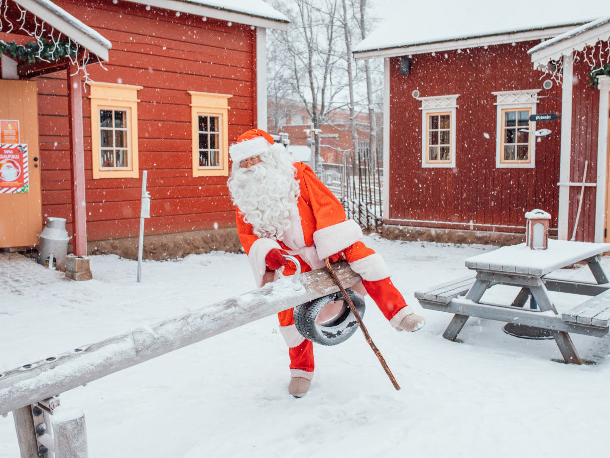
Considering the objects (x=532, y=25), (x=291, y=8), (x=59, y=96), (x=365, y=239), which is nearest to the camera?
(x=59, y=96)

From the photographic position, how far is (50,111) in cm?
790

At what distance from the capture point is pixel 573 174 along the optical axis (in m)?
8.47

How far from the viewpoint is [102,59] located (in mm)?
6677

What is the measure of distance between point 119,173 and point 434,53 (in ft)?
21.1

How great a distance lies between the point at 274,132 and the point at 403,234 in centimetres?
2045

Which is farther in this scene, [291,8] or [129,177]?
[291,8]

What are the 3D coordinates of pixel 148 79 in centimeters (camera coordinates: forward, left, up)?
(883, 246, 234)

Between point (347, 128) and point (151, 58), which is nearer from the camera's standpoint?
point (151, 58)

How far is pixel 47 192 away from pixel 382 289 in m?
6.17

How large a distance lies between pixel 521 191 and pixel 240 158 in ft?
26.8

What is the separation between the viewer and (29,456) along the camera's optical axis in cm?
222

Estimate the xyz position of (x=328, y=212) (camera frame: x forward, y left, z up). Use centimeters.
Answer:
(341, -14, 10)

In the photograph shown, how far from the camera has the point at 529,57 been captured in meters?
9.97

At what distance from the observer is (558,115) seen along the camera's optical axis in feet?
31.6

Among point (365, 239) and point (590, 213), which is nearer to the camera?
point (590, 213)

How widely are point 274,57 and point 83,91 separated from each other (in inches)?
776

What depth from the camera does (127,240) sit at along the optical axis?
875cm

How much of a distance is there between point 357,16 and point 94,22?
19.1 meters

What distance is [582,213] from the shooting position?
854 centimetres

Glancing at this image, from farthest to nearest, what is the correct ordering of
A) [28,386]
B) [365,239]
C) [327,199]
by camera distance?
1. [365,239]
2. [327,199]
3. [28,386]

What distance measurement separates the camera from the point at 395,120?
38.1ft

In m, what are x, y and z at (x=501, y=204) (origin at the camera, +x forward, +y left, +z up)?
(10.55, -3.70, 0.45)
